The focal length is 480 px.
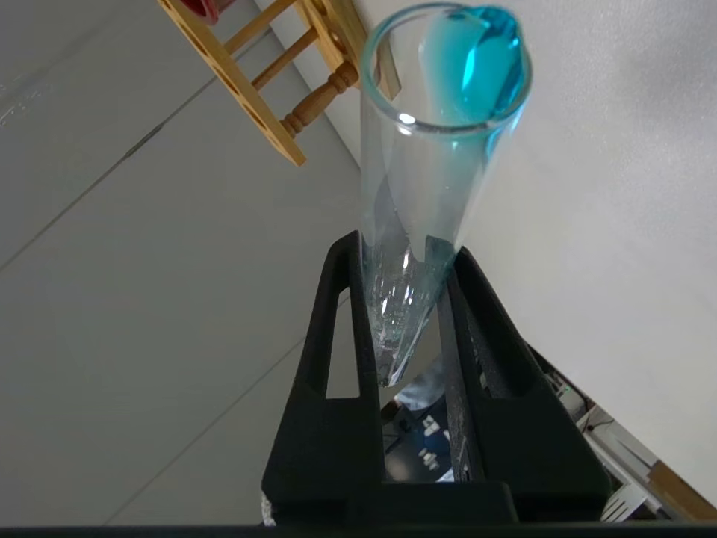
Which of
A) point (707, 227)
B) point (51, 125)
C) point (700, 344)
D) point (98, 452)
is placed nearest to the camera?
point (707, 227)

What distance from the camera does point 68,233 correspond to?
0.50 m

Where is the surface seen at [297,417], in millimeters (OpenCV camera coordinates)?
(-10, 25, 80)

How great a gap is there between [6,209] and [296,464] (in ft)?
1.66

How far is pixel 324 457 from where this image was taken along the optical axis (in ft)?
0.24

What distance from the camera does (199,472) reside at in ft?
2.64

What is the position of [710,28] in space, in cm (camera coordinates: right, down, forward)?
(9.2, -6.3, 12.3)

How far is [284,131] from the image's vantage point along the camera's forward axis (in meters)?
0.31

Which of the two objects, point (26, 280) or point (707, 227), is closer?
point (707, 227)

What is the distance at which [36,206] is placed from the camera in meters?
0.47

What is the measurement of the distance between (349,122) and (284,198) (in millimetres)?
154

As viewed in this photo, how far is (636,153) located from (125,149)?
462 millimetres

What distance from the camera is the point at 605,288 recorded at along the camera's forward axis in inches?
11.62

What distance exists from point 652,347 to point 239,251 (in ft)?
1.58

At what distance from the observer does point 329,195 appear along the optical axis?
0.67m

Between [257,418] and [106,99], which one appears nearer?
[106,99]

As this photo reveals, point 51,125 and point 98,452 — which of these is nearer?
point 51,125

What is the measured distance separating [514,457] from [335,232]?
64.6 cm

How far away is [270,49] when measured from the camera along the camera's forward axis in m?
0.51

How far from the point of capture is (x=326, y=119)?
59.7cm

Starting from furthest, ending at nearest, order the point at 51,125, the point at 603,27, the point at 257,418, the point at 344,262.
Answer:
1. the point at 257,418
2. the point at 51,125
3. the point at 603,27
4. the point at 344,262

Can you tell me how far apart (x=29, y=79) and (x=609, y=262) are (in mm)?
472

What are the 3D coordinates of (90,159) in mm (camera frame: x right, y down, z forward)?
(-262, -107, 472)
